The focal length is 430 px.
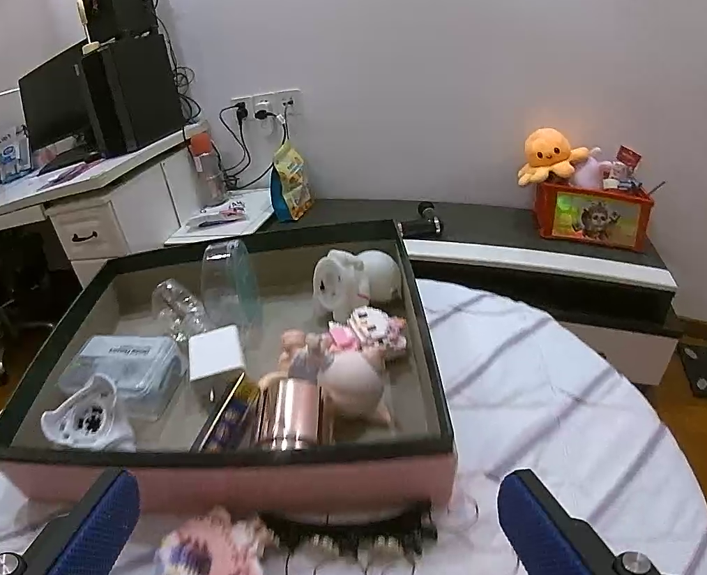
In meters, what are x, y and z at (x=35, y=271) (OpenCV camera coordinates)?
(-1.417, -0.129, 1.557)

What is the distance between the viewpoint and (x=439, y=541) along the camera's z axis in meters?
0.184

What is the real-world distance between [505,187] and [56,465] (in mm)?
1333

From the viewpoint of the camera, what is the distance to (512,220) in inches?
47.28

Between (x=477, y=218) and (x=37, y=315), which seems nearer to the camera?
(x=477, y=218)

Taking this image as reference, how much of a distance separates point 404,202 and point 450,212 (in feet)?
0.555

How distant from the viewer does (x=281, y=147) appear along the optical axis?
128.8cm

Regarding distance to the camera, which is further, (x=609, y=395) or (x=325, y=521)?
(x=609, y=395)

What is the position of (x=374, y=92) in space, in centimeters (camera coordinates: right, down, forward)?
(7.2, -60.2, 123.1)

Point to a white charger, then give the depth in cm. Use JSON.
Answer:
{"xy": [217, 355], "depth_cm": 28.4}

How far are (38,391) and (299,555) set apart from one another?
22.4 cm

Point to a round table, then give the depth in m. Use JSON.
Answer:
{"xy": [569, 404], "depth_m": 0.247}

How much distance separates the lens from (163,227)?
124.8cm

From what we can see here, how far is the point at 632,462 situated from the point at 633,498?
0.026 m

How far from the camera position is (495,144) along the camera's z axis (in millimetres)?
1216

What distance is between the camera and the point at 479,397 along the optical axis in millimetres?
262

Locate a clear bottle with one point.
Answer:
(231, 285)

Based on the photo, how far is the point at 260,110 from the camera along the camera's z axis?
1.324 m

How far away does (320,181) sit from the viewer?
1436 mm

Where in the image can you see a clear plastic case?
[130, 366]

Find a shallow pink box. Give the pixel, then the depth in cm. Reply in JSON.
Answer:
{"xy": [227, 477], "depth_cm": 18.2}

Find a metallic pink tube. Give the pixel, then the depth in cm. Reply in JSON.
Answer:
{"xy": [290, 418], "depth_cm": 20.9}

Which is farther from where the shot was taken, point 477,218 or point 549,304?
point 477,218
